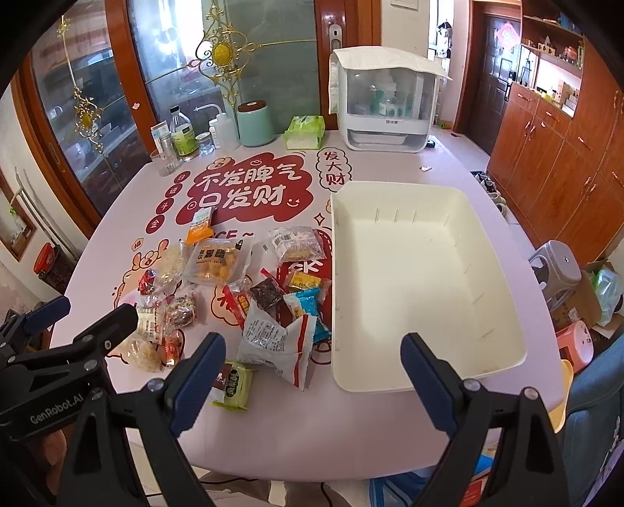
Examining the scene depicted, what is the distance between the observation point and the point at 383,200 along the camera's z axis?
15.35 inches

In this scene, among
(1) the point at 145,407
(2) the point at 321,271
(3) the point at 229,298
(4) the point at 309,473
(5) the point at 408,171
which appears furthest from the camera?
(5) the point at 408,171

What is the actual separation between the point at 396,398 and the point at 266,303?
0.217 m

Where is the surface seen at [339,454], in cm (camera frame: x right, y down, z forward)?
(3.2, 22.4, 22.2)

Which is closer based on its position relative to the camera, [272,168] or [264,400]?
[264,400]

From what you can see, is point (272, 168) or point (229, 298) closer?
point (229, 298)

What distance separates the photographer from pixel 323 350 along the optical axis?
304 millimetres

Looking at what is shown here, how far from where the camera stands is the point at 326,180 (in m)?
0.521

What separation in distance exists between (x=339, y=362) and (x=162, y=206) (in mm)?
566

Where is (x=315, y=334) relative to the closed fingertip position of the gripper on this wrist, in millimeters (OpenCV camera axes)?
(3, 47, 167)

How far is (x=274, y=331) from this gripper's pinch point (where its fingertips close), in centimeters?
14.4

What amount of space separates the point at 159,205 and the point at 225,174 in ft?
0.659

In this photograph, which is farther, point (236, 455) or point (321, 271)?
point (321, 271)

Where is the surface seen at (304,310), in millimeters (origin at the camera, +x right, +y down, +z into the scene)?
(-11, 55, 309)

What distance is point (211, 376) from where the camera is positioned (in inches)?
3.54

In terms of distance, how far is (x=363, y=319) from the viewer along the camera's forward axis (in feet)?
1.053

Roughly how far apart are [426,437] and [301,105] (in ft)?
2.944

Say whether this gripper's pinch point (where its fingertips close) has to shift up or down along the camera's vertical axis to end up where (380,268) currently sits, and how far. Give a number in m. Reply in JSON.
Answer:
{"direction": "up", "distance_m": 0.036}

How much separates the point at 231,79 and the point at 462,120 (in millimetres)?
3108

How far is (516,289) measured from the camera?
32.3 cm

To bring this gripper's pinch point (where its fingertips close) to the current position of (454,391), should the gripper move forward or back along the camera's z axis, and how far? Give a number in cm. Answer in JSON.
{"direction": "back", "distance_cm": 6.5}

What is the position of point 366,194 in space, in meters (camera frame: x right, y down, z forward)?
(0.091, -0.125, 0.384)

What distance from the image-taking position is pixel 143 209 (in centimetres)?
53.1

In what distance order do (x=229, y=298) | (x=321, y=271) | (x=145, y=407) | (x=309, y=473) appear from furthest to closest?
(x=321, y=271) → (x=229, y=298) → (x=309, y=473) → (x=145, y=407)

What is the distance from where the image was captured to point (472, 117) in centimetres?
211.7

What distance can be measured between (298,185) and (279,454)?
1.663 feet

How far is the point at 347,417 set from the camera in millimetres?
250
